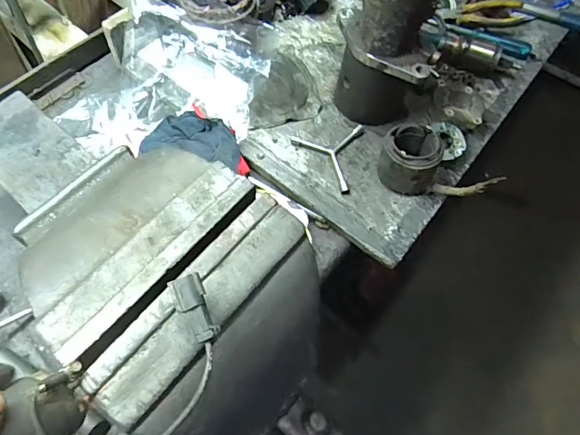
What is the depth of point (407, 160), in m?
0.587
